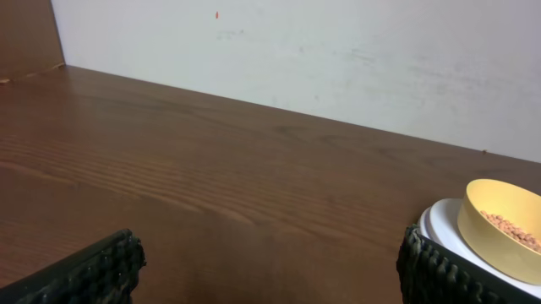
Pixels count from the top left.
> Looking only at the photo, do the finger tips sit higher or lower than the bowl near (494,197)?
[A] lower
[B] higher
[A]
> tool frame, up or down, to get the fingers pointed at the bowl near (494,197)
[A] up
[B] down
[B]
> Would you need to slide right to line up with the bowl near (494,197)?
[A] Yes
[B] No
[A]
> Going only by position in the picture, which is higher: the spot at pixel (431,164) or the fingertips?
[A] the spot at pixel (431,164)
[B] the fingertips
[A]
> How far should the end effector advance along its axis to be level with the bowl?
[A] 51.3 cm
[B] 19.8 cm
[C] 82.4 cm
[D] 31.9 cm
[B]
